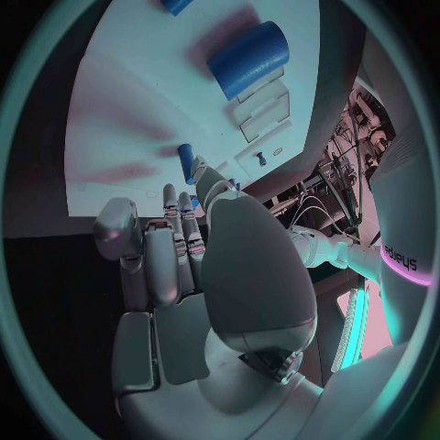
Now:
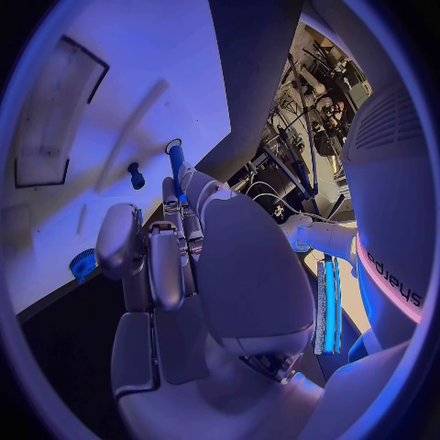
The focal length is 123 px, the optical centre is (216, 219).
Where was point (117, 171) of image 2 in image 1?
[252, 152]
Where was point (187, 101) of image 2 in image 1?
[292, 130]
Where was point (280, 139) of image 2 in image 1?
[333, 166]
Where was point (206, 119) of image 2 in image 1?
[294, 141]
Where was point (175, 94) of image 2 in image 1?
[290, 126]
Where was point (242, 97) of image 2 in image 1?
[314, 132]
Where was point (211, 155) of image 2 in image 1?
[286, 164]
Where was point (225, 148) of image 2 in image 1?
[294, 162]
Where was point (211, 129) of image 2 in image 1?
[294, 147]
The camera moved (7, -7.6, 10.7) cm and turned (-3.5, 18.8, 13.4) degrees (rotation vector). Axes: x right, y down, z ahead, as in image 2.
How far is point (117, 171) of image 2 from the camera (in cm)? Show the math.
Match in image 1: (252, 152)
Lens distortion: too large to triangulate
Depth ≈ 9.7 cm
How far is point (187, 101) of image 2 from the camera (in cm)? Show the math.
Match in image 1: (292, 130)
Lens distortion: too large to triangulate
Depth ≈ 9.8 cm
